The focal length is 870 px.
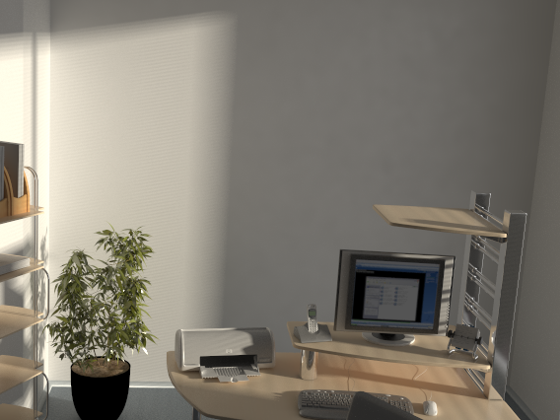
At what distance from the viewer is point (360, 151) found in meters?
5.39

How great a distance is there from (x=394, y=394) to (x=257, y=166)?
6.65ft

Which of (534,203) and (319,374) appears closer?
(319,374)

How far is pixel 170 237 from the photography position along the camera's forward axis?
212 inches

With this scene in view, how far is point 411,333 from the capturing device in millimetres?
3927

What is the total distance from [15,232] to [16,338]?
0.56 m

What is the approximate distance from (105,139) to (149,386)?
5.15 feet

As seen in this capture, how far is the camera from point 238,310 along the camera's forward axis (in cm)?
552

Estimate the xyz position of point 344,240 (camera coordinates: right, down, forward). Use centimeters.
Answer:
(41, 19, 549)

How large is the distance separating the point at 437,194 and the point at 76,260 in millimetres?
2255

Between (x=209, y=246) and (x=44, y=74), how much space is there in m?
1.39

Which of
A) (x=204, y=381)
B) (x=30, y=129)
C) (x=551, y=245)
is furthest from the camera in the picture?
(x=551, y=245)

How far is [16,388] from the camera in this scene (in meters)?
4.61

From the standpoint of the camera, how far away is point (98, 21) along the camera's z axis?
511cm

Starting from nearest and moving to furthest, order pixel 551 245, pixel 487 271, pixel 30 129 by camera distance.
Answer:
pixel 30 129 → pixel 551 245 → pixel 487 271

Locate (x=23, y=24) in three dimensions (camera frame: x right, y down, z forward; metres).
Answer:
(-1.23, -0.89, 4.31)

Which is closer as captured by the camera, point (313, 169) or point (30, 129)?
point (30, 129)

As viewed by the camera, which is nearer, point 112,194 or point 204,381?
point 204,381

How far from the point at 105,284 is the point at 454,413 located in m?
2.28

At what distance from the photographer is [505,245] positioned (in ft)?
11.9

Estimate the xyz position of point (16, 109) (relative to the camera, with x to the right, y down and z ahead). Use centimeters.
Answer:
(-127, -48, 434)

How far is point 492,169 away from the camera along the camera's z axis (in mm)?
5491

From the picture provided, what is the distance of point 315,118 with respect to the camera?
533 centimetres
